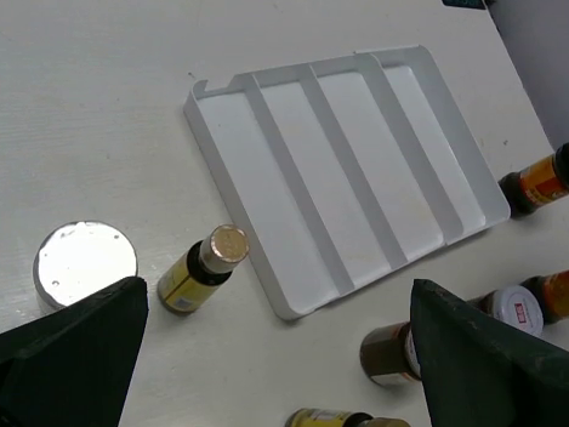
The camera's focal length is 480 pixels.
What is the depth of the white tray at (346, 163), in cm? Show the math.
Physical size ≈ 26.9 cm
Edge pixels: (299, 65), (396, 269)
Size in the image = √((396 - 299)² + (269 - 65)²) = 226 px
Distance from the camera = focal length · physical size / size in the image = 480 · 26.9 / 226 = 57.1 cm
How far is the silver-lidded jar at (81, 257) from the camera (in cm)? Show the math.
Physical size ≈ 5.7 cm
Edge pixels: (34, 279), (126, 237)
Size in the image = √((126 - 34)² + (279 - 237)²) = 101 px
Distance from the camera = focal length · physical size / size in the image = 480 · 5.7 / 101 = 27.1 cm
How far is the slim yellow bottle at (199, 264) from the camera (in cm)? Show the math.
Physical size ≈ 3.3 cm
Edge pixels: (188, 253), (219, 285)
Size in the image = √((219 - 188)² + (285 - 253)²) = 45 px
Distance from the camera = focal length · physical size / size in the image = 480 · 3.3 / 45 = 35.2 cm
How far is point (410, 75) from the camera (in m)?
0.689
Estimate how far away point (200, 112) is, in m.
0.484
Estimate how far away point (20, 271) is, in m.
0.398
